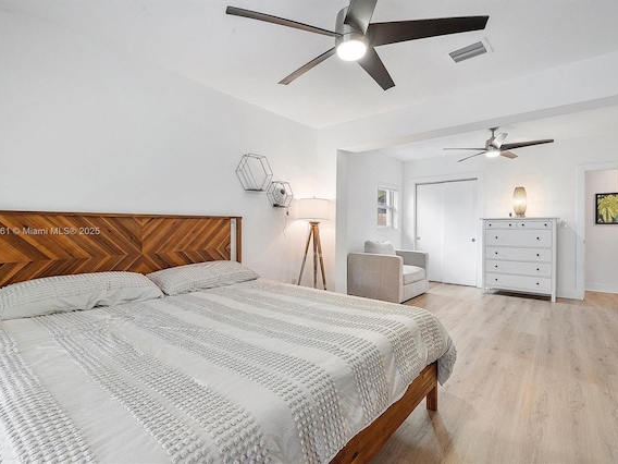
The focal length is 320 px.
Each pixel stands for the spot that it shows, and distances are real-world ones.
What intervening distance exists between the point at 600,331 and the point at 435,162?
12.0ft

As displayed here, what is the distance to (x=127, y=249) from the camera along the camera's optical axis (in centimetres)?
252

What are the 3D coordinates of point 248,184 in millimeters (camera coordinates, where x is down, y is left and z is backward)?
(-513, 657, -3435)

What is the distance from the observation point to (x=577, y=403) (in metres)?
2.02

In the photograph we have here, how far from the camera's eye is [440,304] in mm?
4465

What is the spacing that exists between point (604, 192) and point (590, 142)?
1.18 meters

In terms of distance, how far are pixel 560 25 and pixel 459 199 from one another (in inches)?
156

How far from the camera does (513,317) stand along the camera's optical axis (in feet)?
12.6

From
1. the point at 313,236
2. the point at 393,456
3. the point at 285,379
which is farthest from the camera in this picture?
the point at 313,236

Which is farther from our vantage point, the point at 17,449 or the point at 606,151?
the point at 606,151

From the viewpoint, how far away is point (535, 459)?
1.56 metres

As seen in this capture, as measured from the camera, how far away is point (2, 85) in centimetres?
200

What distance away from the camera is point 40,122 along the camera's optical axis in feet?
7.02

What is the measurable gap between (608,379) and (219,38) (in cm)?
376

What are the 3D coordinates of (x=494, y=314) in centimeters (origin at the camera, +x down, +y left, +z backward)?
(104, -233, -399)

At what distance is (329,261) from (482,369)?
6.80ft

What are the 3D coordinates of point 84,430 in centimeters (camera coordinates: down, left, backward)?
(49, 55, -78)

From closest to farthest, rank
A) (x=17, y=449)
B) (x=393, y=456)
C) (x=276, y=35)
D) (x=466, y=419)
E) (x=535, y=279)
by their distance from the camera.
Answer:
(x=17, y=449)
(x=393, y=456)
(x=466, y=419)
(x=276, y=35)
(x=535, y=279)

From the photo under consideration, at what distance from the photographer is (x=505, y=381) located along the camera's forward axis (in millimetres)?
2303

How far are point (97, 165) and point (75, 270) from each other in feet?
2.60

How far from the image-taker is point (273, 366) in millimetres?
1149

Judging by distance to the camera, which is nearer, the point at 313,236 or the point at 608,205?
the point at 313,236

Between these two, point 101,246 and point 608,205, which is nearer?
point 101,246
